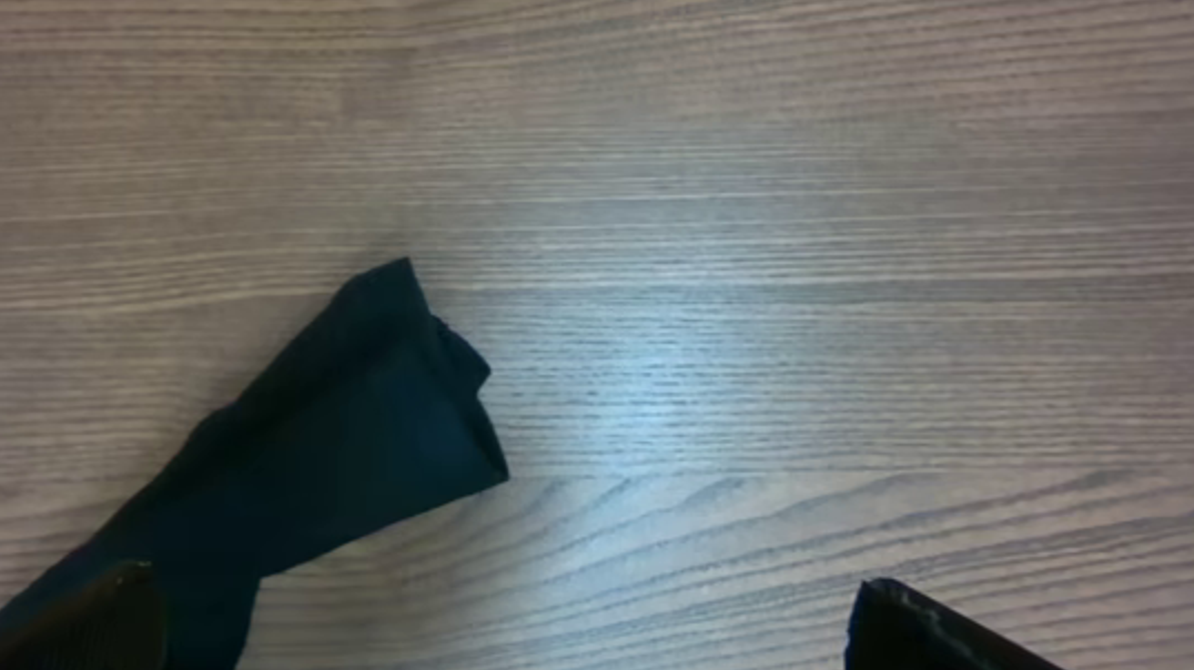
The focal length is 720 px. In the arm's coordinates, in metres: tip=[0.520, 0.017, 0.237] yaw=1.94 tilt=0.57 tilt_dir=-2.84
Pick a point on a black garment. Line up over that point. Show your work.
Black garment: at (353, 440)
Where the gripper would land: (484, 487)
Offset right in the image ≈ -0.053 m
Offset up in the image ≈ 0.019 m
Image right, in the arm's axes = (cos(yaw), sin(yaw)) = (cos(1.94), sin(1.94)) = (-0.361, 0.933)
Image up, in the arm's axes = (-sin(yaw), cos(yaw)) = (-0.933, -0.361)
Move = offset right * image right + offset up * image up = -0.053 * (-0.361, 0.933) + 0.019 * (-0.933, -0.361) = (0.001, -0.056) m
New position = tip + move = (0.520, 0.017) + (0.001, -0.056) = (0.521, -0.039) m
Length of the move = sqrt(0.001^2 + (-0.056)^2) = 0.056 m
Lined up before the move (within 0.02 m)? 0.056 >= 0.02, so no
